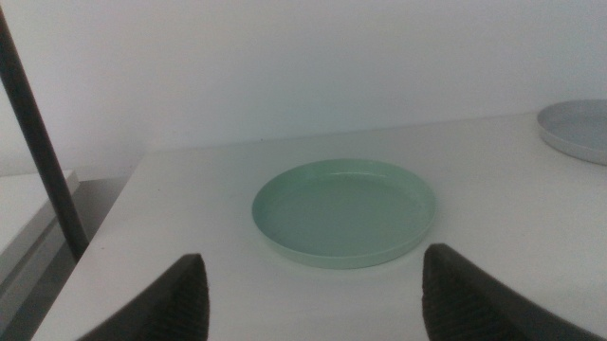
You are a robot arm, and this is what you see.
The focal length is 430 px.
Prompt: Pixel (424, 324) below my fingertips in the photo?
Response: yes

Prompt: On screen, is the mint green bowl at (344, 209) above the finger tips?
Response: yes

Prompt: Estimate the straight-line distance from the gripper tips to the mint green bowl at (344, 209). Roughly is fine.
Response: 0.35 metres

